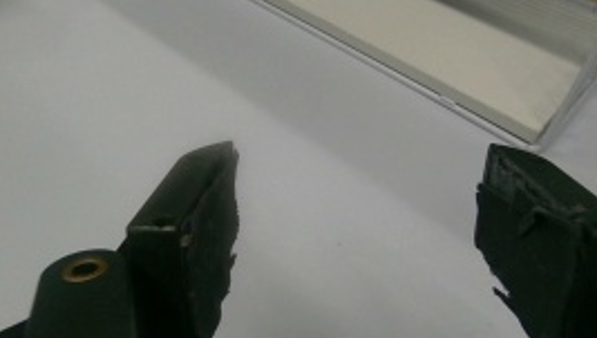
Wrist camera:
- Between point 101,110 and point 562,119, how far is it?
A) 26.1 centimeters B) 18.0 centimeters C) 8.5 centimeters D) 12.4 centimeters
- A)
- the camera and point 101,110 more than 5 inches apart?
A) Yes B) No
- A)
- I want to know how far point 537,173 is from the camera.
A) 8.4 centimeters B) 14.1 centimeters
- A)
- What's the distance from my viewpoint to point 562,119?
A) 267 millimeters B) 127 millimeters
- A)
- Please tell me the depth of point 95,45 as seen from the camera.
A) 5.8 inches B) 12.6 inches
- B)
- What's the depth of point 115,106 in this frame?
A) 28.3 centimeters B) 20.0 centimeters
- A)
